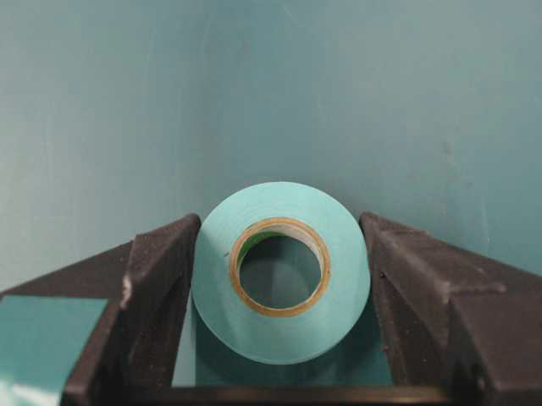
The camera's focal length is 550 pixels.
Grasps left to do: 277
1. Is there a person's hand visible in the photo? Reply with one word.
No
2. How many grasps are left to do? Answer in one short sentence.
There are 277 grasps left to do.
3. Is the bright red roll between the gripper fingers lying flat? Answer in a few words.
The roll is teal, not red.
4. How far off is pixel column 475, row 50 from whoever took this picture? No need to be exact.
Pixel column 475, row 50 sits about 0.19 meters away.
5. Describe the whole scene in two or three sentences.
A light teal roll with a tan inner ring sits between two dark gripper fingers. Behind it is a plain blue-green surface with a faint line running across it. Part of a light teal shape also shows in the lower left corner.
6. Pixel column 475, row 50 is how far from the tape @ column 279, row 334? No need to be exact.
approx 0.12 meters
